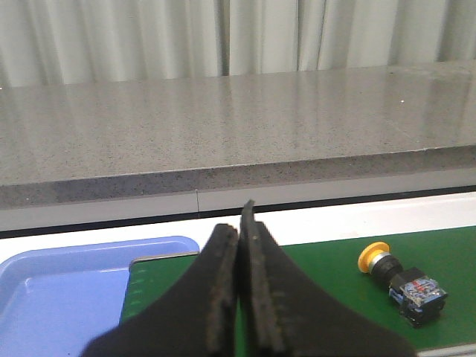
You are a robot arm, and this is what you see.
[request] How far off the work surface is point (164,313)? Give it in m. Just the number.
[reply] 0.206
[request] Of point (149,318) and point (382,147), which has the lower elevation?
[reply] point (382,147)
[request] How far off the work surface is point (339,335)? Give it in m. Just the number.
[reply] 0.206
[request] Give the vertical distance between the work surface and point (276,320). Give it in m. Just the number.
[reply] 0.206
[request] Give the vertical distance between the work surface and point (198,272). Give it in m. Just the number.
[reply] 0.200
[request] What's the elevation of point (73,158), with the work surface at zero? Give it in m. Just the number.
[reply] 0.000
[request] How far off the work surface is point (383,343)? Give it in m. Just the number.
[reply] 0.207
